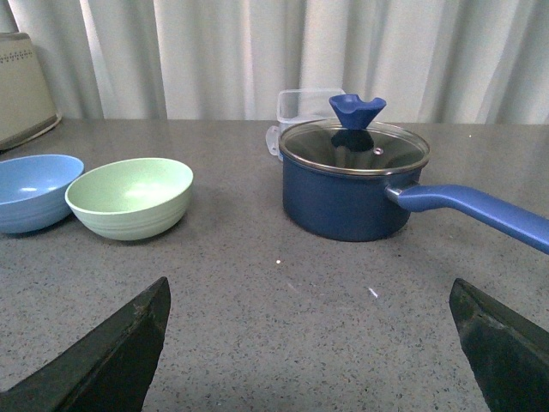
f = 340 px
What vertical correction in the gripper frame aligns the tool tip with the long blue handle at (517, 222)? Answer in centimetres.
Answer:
down 5.9 centimetres
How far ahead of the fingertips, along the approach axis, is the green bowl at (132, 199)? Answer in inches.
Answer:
12.1 inches
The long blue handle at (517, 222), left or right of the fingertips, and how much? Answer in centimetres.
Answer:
right 16.5 centimetres
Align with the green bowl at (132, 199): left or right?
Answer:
left
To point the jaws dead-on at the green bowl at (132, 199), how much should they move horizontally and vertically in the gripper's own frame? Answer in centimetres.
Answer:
left 19.1 centimetres, down 13.7 centimetres
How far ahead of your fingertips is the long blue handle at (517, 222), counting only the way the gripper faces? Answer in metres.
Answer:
0.130 metres
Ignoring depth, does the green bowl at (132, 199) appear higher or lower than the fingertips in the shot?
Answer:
higher
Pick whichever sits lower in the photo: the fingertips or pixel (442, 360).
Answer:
pixel (442, 360)
